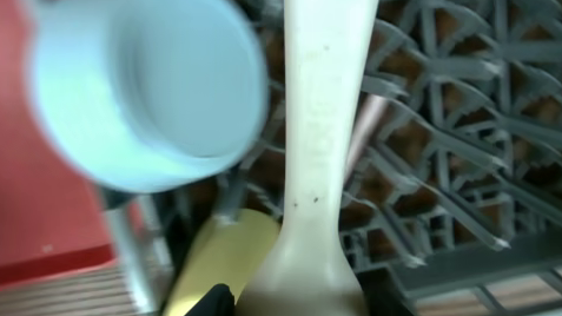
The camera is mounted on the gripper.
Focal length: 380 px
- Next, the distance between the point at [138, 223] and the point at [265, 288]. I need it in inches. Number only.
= 5.9
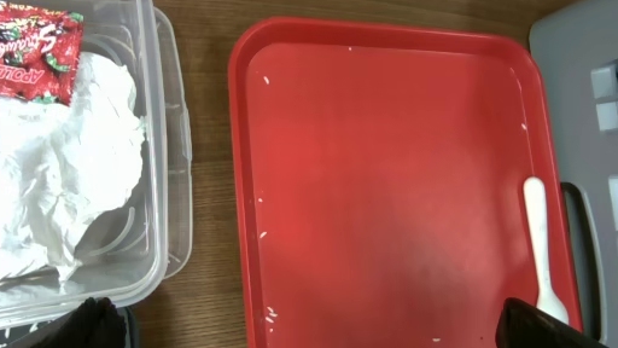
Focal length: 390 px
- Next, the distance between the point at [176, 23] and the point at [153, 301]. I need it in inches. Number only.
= 7.8
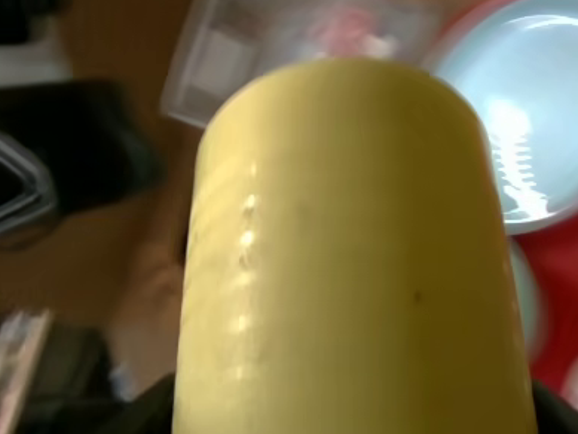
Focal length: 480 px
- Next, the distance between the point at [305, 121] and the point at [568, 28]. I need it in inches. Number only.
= 12.9
